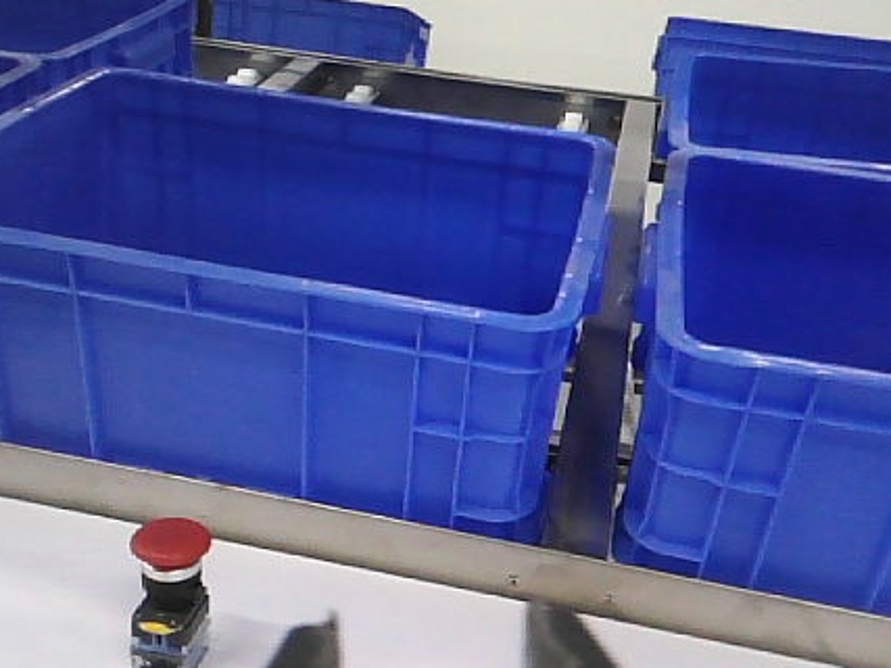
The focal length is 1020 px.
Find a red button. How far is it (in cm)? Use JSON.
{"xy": [165, 543], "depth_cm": 49.6}
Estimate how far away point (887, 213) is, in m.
0.748
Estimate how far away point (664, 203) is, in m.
0.684
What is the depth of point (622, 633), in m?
0.587
